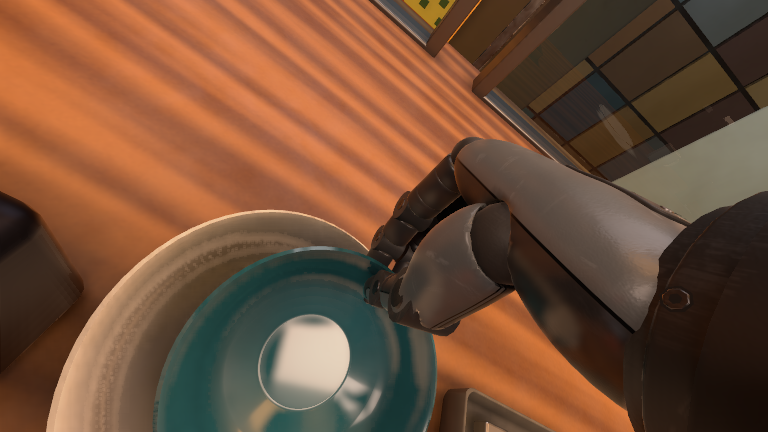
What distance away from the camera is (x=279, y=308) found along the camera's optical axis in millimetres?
183

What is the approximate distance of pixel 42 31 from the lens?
222 millimetres

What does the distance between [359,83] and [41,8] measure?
29.4 centimetres

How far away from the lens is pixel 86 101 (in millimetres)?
217

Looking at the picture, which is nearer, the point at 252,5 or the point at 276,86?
the point at 276,86

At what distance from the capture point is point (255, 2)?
371mm

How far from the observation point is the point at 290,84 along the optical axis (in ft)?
1.111

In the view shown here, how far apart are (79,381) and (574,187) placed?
0.576ft

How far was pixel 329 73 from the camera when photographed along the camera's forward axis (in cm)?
38.7

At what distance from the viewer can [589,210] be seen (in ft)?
0.211

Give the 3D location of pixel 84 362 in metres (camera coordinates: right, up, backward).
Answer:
(-0.112, -0.055, -0.112)

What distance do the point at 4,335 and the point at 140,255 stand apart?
75mm

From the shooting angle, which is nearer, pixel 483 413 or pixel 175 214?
pixel 175 214

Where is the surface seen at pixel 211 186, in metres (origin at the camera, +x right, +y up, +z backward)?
(-0.137, 0.023, -0.238)

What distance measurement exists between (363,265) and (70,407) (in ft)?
0.412

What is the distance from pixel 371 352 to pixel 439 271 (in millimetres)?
131

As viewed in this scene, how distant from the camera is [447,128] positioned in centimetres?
49.0

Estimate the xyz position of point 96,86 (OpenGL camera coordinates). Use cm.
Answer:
(-21.6, 9.7, -22.5)

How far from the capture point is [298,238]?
0.655 ft

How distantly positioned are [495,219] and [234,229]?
0.141m

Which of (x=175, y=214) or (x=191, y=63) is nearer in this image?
(x=175, y=214)

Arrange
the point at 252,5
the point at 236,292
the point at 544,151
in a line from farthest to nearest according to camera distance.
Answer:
1. the point at 544,151
2. the point at 252,5
3. the point at 236,292

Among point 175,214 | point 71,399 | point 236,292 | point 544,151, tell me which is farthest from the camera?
point 544,151
